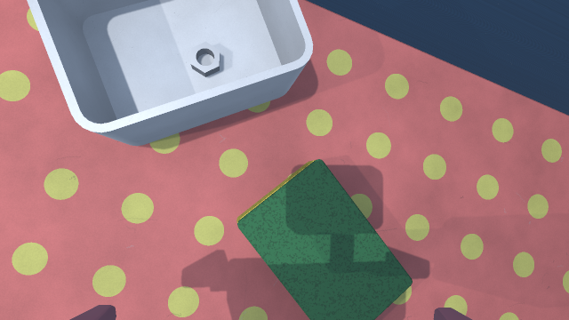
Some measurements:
The sideways correction needed to align the end effector with the spot at 84,18 is thirteen centimetres to the left.
The along-axis distance from the fingertips to the nut works out to fourteen centimetres.
The up/down move of the end effector in its own frame that lines it up with the bin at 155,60 is nine centimetres up.
In this image, the depth of the sponge is roughly twenty-two centimetres.
The planar move that aligns the end effector with the nut is five centimetres to the left and ten centimetres up.
To touch the spot at 33,127, the robot must shift its gripper seventeen centimetres to the left, five centimetres up and twelve centimetres forward.
For alignment with the spot at 532,292, the direction of travel is right.
The lateral offset of the sponge from the gripper fingertips is three centimetres to the right.
